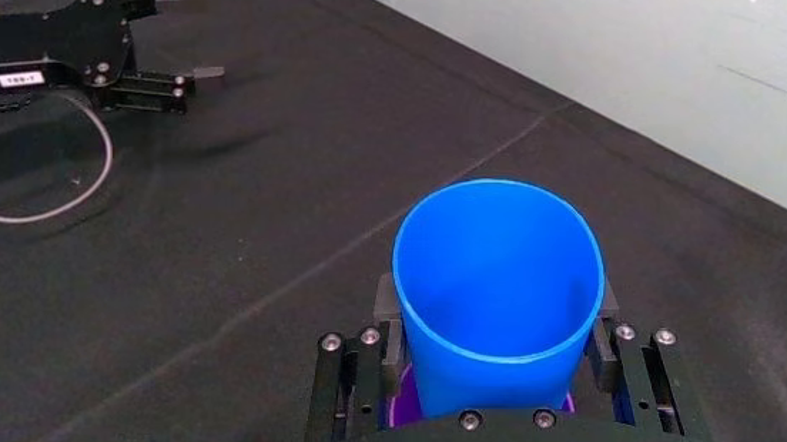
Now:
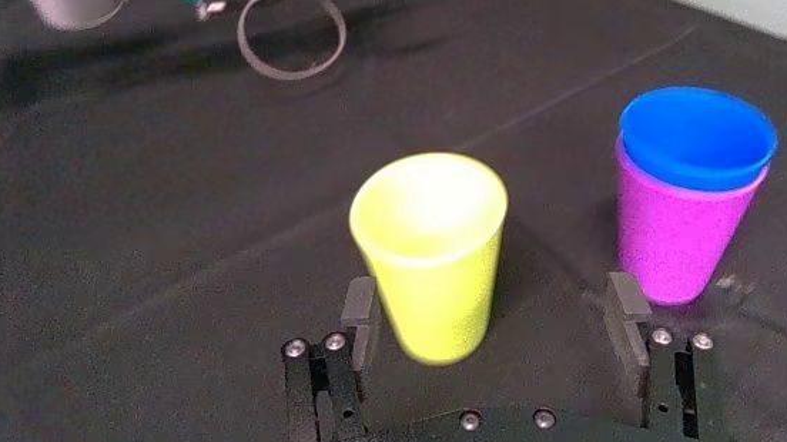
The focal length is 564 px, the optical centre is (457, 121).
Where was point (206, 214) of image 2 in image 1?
out of view
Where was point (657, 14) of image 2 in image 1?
[506, 97]
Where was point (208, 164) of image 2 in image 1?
out of view
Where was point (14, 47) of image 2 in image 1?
out of view
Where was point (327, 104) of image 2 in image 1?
[84, 243]
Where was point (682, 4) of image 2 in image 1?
[533, 83]
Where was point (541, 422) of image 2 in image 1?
on the gripper
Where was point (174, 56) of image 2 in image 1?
out of view
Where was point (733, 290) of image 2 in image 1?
out of view
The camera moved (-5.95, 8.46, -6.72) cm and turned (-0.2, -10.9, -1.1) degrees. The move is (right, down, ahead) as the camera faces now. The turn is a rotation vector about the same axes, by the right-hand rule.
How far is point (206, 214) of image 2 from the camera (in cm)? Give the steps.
Match in image 1: out of view, so can't triangulate
Estimated depth ~ 35.4 cm
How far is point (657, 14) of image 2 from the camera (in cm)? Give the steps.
Match in image 1: (506, 97)
Lens distortion: small
With the camera's turn undone = (506, 97) rotated by (0.2, 10.9, 1.1) degrees = (618, 96)
Parallax in y = 96 - 14 = 82 px
Pixels from centre = 96 - 121 = -25 px
Depth = (focal length * move down - pixels from centre * move ahead) / parallax = (564 * 8.46 - (-25) * (-6.72)) / 82 = (4771.44 - 168) / 82 = 4603.44 / 82 = 56.1 cm
